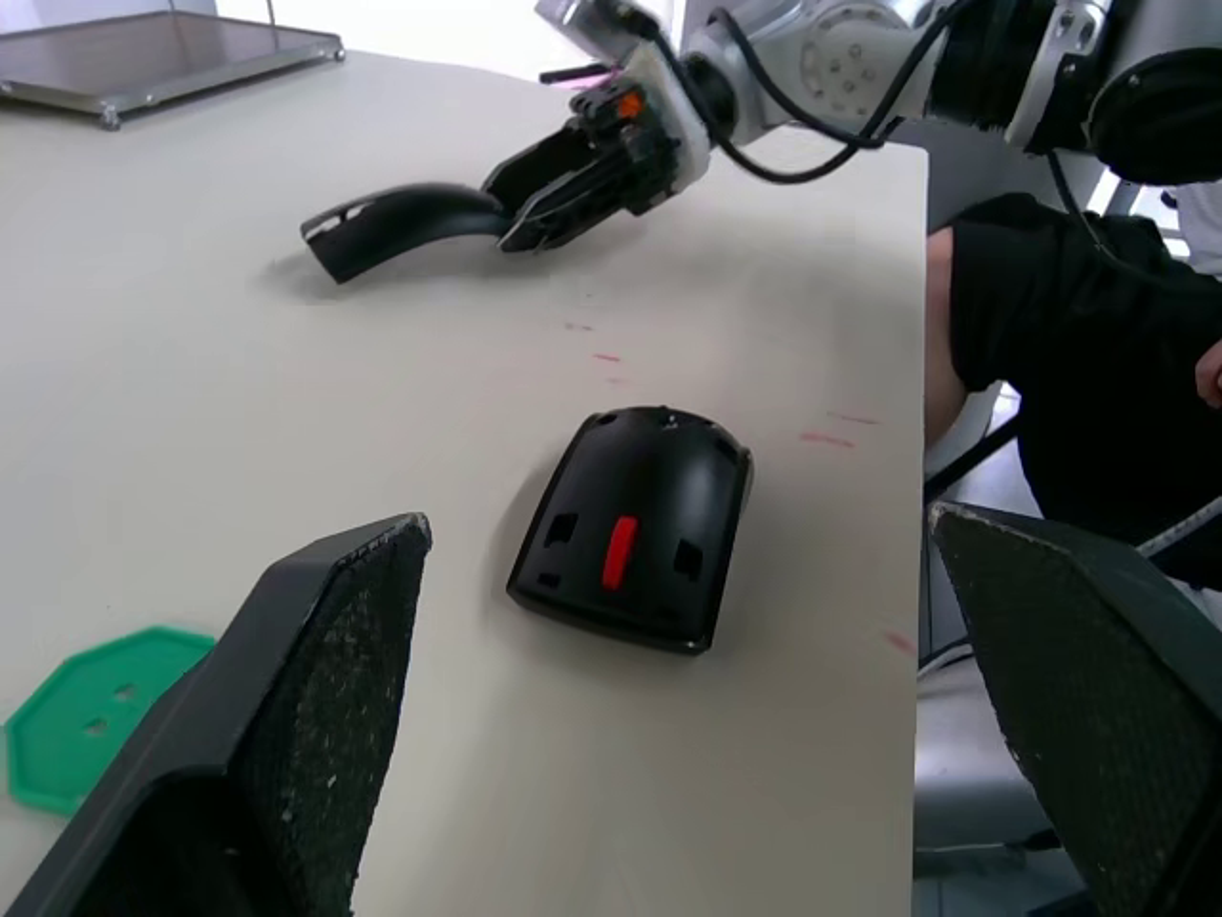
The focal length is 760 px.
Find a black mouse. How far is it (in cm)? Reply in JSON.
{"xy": [634, 526], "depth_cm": 20.6}
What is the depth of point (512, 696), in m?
0.192
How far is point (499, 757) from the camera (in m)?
0.177
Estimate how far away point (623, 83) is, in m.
0.359
